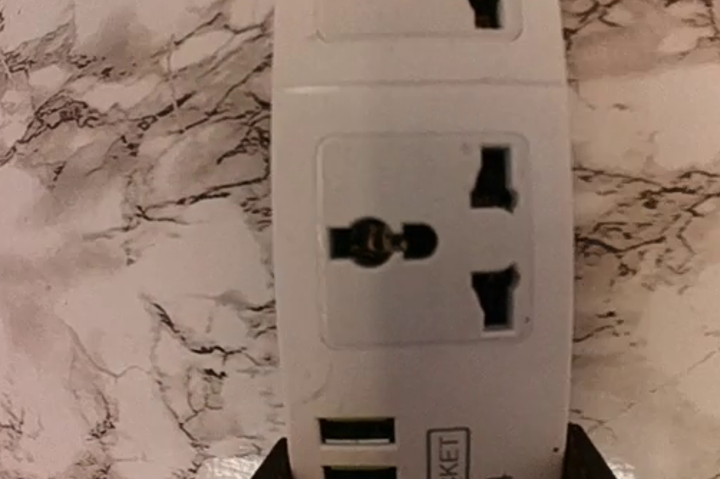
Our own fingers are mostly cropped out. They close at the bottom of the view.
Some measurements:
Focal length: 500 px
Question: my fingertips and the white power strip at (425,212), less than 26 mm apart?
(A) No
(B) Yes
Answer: (A)

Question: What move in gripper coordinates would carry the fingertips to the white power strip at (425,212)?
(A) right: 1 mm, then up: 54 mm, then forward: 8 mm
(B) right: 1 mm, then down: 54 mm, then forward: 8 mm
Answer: (A)

